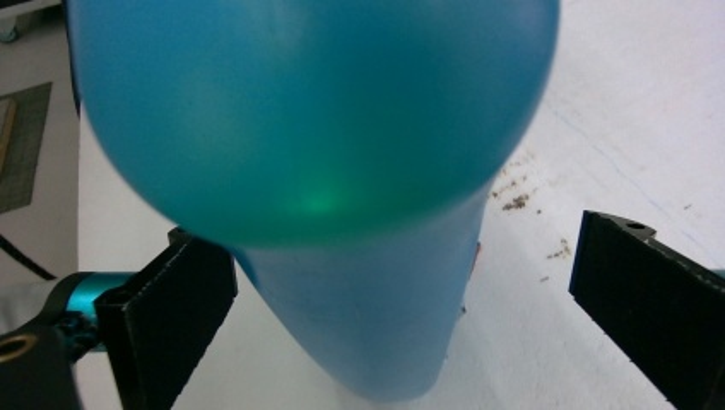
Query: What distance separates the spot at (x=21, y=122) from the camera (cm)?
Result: Roughly 141.9 centimetres.
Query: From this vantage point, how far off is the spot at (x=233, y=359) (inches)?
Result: 6.9 inches, roughly.
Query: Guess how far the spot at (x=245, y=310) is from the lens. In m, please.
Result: Close to 0.187 metres.
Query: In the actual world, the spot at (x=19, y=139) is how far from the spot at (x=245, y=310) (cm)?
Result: The distance is about 171.6 centimetres.
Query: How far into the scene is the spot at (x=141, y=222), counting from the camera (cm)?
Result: The spot at (x=141, y=222) sits about 22.4 centimetres away.
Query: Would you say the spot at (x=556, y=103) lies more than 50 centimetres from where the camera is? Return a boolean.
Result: false
